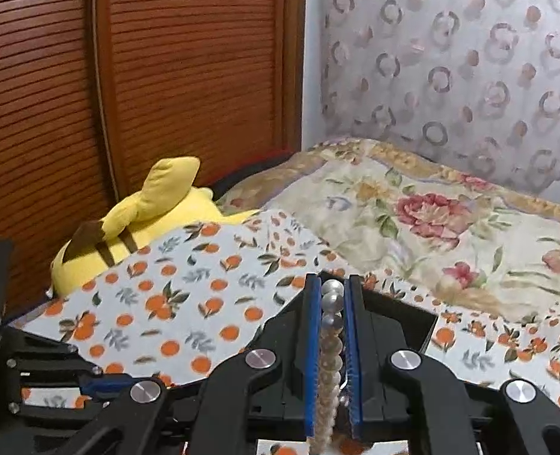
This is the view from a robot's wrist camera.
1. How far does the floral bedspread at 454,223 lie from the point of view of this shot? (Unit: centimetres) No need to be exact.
105 centimetres
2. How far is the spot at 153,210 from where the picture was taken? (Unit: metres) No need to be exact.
0.70 metres
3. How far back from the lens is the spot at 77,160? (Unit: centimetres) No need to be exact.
84 centimetres
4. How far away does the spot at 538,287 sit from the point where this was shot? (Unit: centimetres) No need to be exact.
77 centimetres
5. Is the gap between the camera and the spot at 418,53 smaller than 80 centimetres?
No
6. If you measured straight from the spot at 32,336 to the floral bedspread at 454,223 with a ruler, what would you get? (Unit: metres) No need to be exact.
1.11 metres
